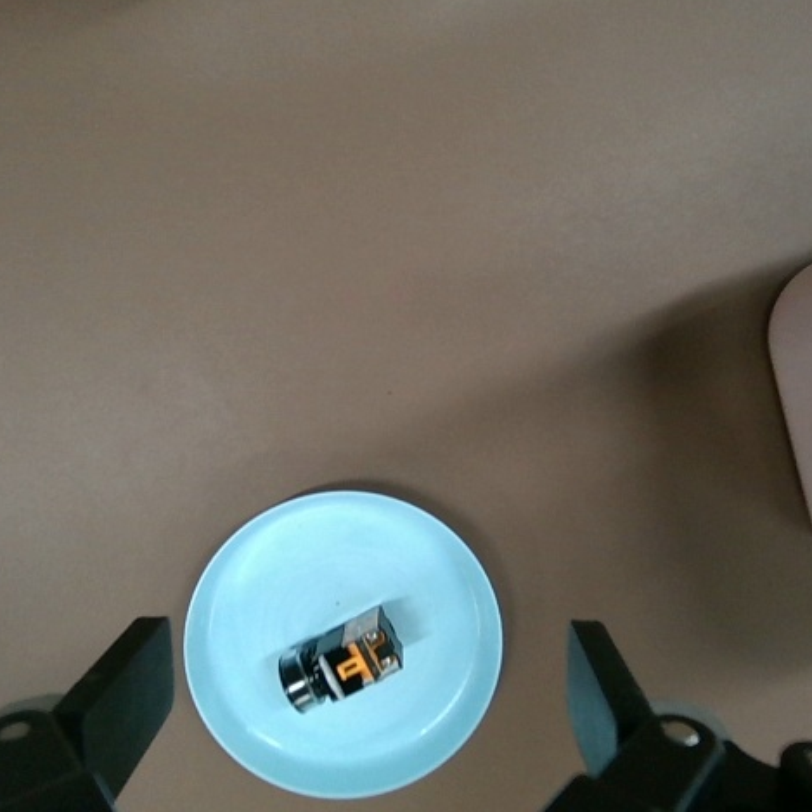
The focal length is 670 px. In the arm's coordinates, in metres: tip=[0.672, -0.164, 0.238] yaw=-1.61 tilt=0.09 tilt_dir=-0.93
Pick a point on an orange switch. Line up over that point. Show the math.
Orange switch: pixel (343, 660)
Spot straight below the gripper: (369, 500)
Error right in the image: about -0.017 m
Error up in the image: about -0.087 m
Image right, in the arm's axes = (cos(yaw), sin(yaw)) = (cos(-1.61), sin(-1.61)) = (-0.039, -0.999)
Image up, in the arm's axes = (-sin(yaw), cos(yaw)) = (0.999, -0.039)
Move = error right * image right + error up * image up = -0.017 * (-0.039, -0.999) + (-0.087) * (0.999, -0.039) = (-0.086, 0.020) m
New position = tip + move = (0.672, -0.164) + (-0.086, 0.020) = (0.586, -0.144) m
Length of the move = sqrt((-0.086)^2 + 0.020^2) = 0.088 m
Lined up to begin with (within 0.02 m)? 0.088 >= 0.02, so no
